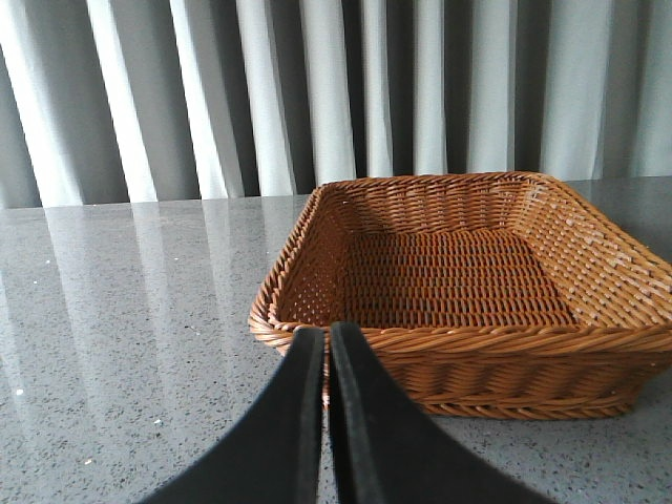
Find the brown wicker basket and give the pixel. If something is missing from the image, reply "can't see it".
Answer: (461,340)
At what distance from the camera does point (293,370) appear?
Answer: Point (293,370) appears at a camera distance of 91 mm.
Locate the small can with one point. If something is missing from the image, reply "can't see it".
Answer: can't see it
Guess how far point (103,380) is from the lens.
Answer: Point (103,380) is at a depth of 358 mm.
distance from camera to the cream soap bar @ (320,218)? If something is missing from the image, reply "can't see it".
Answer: can't see it
